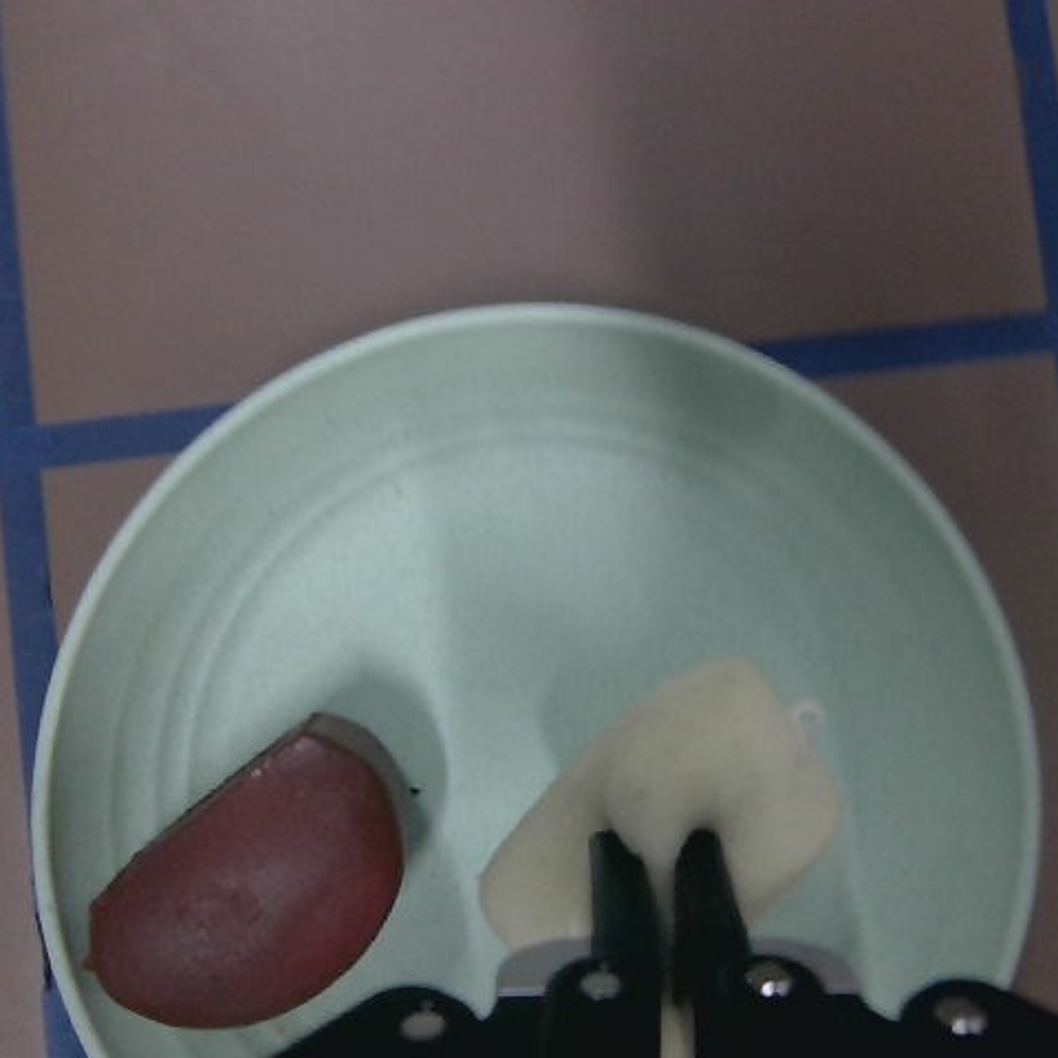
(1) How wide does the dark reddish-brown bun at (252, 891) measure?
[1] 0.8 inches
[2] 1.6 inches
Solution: 2
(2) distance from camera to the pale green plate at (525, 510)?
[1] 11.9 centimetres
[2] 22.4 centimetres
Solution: 2
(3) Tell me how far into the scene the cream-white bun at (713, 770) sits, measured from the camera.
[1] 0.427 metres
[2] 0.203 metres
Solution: 2
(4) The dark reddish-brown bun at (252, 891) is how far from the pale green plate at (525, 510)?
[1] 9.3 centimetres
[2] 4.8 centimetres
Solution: 1
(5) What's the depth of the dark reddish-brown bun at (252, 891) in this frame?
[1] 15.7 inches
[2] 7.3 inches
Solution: 2
